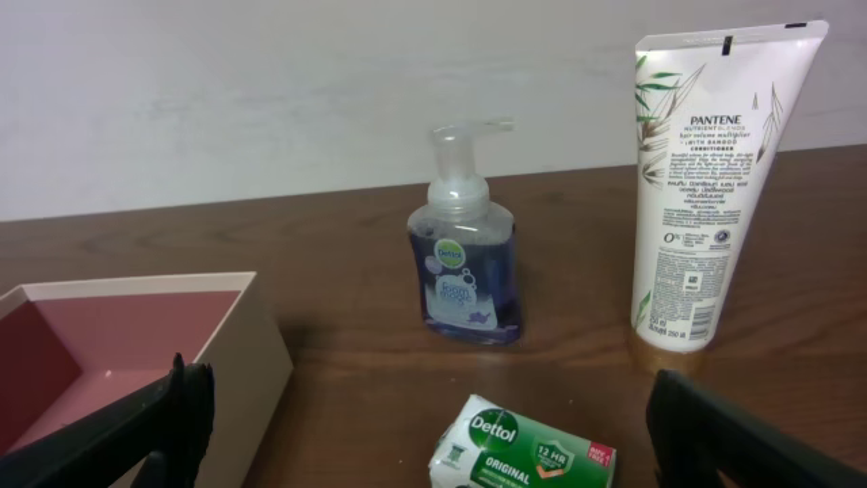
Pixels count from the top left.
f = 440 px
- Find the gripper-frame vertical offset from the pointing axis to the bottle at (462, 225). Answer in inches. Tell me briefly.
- You'd move 1.6 inches down.
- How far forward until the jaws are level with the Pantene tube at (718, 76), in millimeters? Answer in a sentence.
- The forward distance from the fingertips along the gripper's pointing direction to the Pantene tube at (718, 76) is 151 millimeters.
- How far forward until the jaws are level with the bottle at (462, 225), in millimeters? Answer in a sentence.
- The forward distance from the fingertips along the gripper's pointing direction to the bottle at (462, 225) is 196 millimeters.
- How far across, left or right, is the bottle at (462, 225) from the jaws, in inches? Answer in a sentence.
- The off-center distance of the bottle at (462, 225) from the gripper centerline is 0.8 inches to the right.
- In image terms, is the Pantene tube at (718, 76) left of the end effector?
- no
